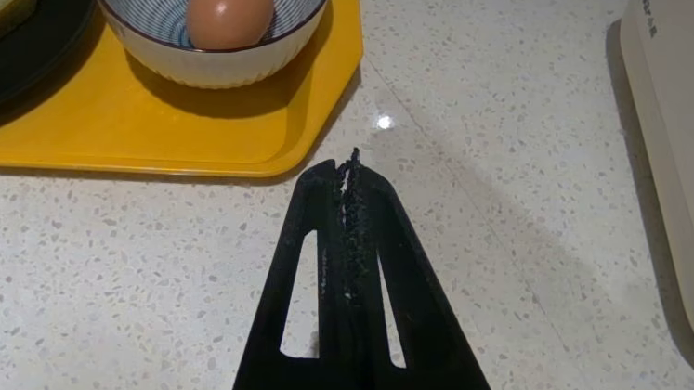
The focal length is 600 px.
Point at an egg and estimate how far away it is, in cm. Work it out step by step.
Pixel: (230, 5)
Edge pixels: (188, 6), (274, 6)
Size in pixels = 274 − 188 = 86 px
True size ≈ 4.3 cm
Distance = focal length × true size / size in pixels = 600 × 4.3 / 86 = 30.0 cm
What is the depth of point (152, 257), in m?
0.28
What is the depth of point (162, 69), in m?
0.28
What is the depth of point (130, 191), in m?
0.29
